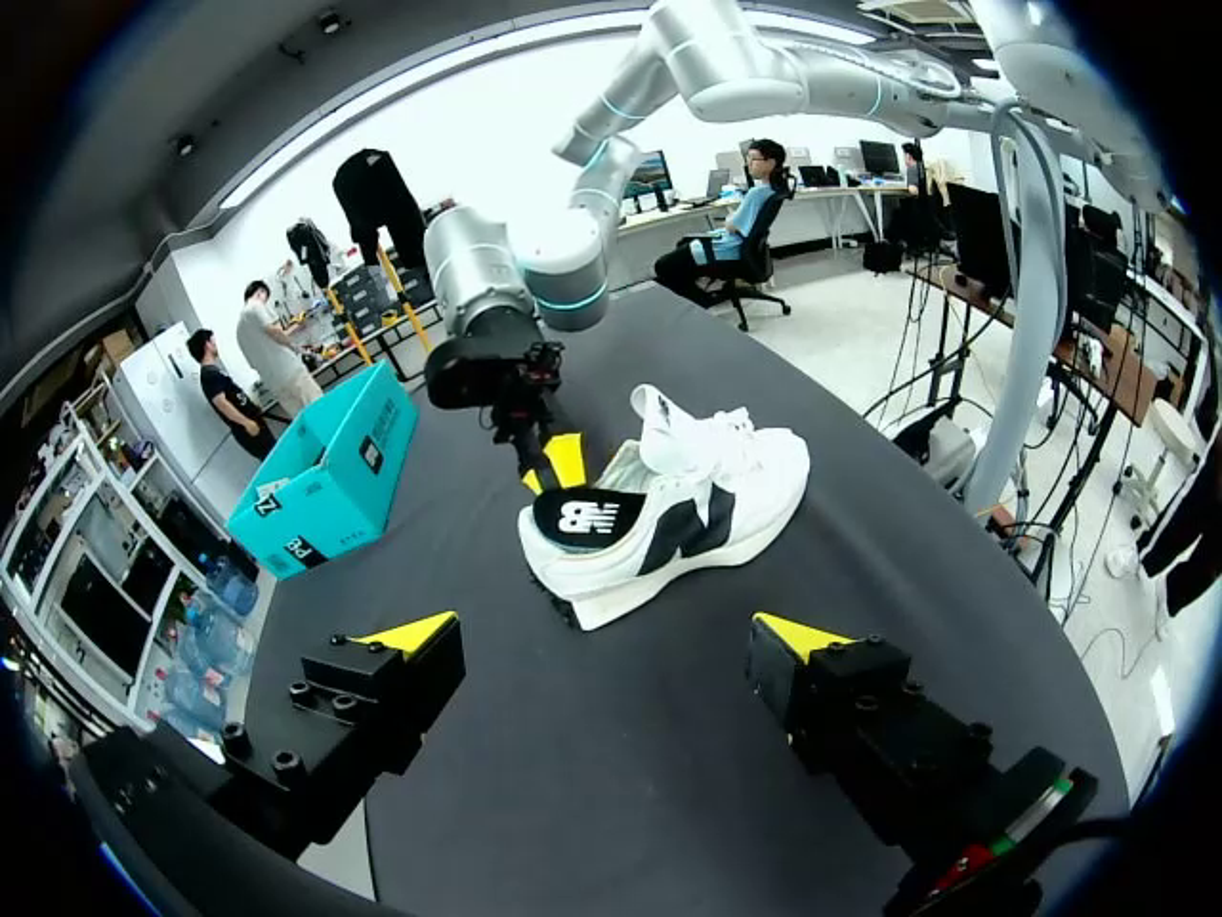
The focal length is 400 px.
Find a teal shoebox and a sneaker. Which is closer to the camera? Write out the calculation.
Teal shoebox: at (316, 501), depth: about 47.9 cm
Sneaker: at (690, 497), depth: about 32.7 cm
Comparison: 32.7 < 47.9
Answer: sneaker
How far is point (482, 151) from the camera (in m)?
2.26
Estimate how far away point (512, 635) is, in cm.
36.6
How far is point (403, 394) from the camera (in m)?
0.80
